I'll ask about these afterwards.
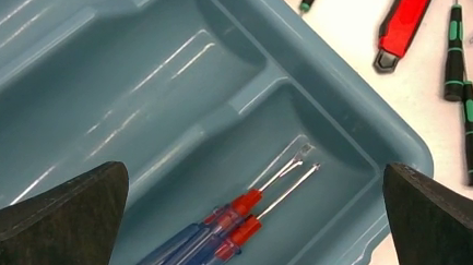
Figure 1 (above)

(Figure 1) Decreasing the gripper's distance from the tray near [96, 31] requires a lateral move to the left.
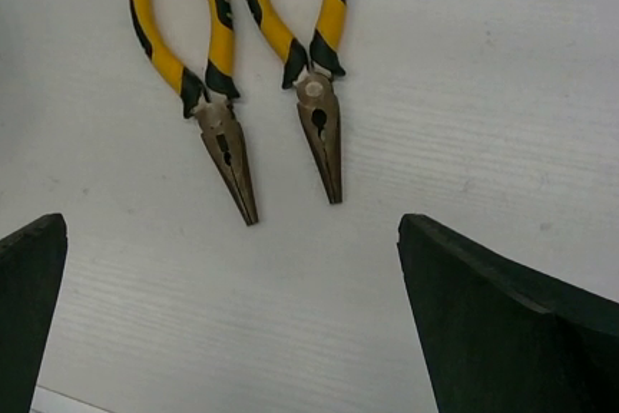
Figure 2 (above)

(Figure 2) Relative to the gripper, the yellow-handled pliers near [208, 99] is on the left.
